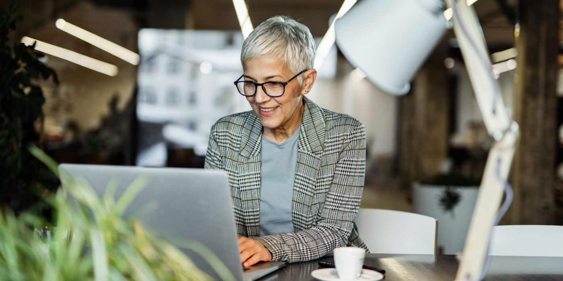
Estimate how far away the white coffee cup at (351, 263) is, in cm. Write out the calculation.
Endpoints: (349, 246), (349, 279)
Actual size ≈ 6.8 cm
Size in the image = 279 - 246 = 33 px
Focal length ≈ 480 px
Distance from the camera = focal length * actual size / size in the image = 480 * 6.8 / 33 = 98.9 cm
